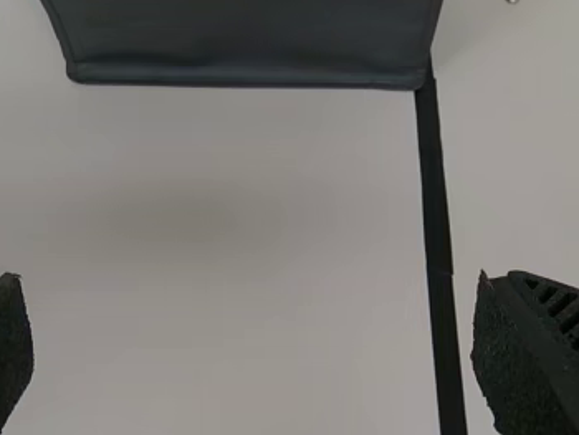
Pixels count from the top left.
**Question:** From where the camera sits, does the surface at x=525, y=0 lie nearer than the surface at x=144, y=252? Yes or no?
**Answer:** No

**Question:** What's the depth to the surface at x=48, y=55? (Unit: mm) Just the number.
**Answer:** 560

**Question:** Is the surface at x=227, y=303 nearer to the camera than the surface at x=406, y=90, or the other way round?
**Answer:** surface at x=227, y=303

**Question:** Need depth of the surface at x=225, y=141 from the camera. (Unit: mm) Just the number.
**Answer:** 519

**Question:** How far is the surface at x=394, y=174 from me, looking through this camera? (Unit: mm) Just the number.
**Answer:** 504

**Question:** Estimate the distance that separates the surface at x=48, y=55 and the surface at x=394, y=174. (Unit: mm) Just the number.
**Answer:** 309

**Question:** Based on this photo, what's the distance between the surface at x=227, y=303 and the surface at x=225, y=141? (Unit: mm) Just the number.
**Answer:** 136

